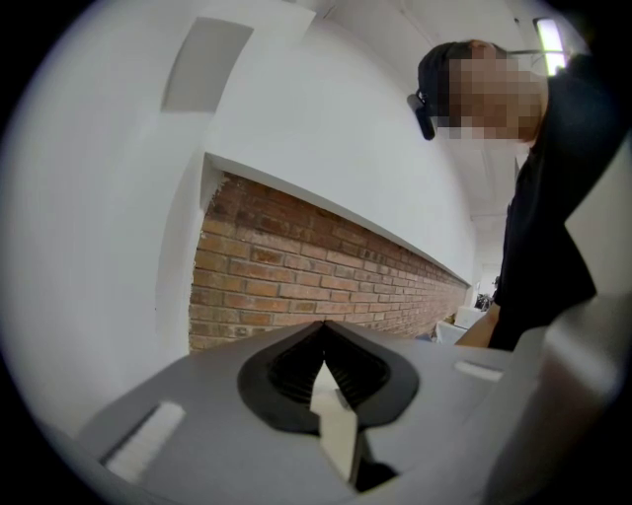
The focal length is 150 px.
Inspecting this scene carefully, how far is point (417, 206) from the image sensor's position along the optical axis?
29.77 inches

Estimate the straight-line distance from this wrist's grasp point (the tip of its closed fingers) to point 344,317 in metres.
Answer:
0.663

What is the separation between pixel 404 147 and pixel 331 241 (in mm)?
726

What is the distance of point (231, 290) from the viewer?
0.456 meters

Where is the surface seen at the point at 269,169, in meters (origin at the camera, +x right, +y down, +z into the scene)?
(-0.124, -0.223, 0.357)

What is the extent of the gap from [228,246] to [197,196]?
7.13 inches

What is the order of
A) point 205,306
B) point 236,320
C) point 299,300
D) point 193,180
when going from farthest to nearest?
point 299,300 > point 236,320 > point 205,306 > point 193,180

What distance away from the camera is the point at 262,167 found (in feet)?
1.138

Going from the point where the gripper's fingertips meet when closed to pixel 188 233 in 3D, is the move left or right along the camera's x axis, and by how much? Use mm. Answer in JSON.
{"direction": "left", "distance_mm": 364}

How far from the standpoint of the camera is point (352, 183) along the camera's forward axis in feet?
1.628

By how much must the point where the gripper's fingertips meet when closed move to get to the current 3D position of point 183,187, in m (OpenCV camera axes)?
(-0.296, -0.194, 0.135)

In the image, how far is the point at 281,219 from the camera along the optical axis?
53.4 cm

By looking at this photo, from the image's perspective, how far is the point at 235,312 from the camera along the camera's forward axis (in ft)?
1.519

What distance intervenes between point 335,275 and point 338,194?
35.3 centimetres

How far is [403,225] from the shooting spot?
0.676 m

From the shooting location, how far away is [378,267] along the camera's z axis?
32.04 inches

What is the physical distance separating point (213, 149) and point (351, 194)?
436 mm

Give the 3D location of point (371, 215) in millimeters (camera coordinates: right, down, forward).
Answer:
(218, -146, 554)

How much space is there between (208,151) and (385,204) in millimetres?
649

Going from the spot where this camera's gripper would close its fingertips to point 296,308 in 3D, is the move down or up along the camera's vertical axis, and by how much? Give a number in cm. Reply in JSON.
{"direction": "down", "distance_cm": 17.1}

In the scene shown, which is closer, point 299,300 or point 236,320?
point 236,320

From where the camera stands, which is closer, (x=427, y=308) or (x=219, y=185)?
(x=219, y=185)

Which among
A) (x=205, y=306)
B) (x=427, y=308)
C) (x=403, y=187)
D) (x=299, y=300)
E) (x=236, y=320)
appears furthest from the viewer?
(x=427, y=308)

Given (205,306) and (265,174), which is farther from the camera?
(205,306)

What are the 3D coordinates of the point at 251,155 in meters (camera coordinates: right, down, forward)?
(-0.167, -0.253, 0.329)

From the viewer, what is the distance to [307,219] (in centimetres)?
58.4

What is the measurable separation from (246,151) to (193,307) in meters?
0.500
